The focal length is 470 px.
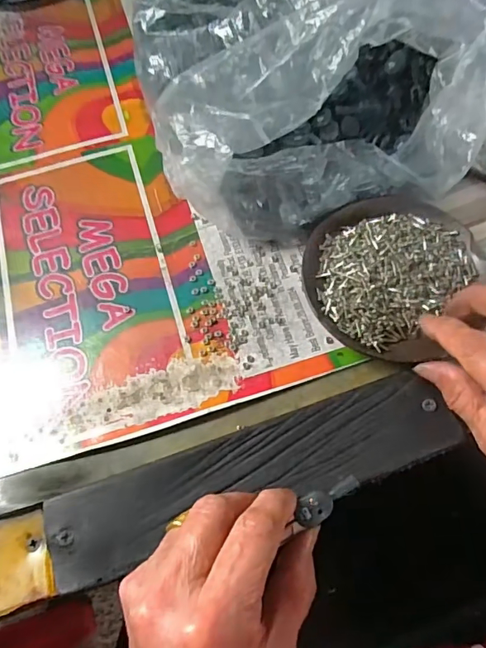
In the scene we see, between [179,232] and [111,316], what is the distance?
0.252 ft

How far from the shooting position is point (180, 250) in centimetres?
32.9

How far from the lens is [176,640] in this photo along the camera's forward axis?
0.161 metres

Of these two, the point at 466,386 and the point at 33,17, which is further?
the point at 33,17

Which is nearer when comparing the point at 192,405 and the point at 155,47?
the point at 192,405

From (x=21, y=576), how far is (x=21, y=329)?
0.478 feet

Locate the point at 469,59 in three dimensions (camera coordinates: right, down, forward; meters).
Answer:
(0.150, -0.173, 0.309)

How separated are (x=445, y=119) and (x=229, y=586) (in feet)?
1.024

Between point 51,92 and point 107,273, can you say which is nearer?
point 107,273

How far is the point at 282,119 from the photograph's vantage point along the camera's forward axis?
333 millimetres

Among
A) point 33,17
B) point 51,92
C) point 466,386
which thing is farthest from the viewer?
point 33,17

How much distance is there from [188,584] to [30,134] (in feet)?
1.162

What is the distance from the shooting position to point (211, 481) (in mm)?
251

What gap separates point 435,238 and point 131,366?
21.1 centimetres

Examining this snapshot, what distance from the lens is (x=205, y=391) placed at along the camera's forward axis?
279 millimetres

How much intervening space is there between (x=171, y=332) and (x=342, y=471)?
0.134m

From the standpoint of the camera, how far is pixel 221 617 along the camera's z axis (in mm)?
162

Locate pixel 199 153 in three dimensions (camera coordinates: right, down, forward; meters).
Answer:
(-0.027, -0.106, 0.299)

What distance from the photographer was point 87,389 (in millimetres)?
286

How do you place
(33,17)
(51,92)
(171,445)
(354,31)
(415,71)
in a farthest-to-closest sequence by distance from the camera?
(33,17) > (51,92) > (415,71) > (354,31) > (171,445)

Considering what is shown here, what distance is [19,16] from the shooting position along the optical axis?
1.475ft

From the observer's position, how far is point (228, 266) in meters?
0.319

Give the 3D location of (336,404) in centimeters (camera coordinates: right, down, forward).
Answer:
(5.4, 4.6, 26.4)
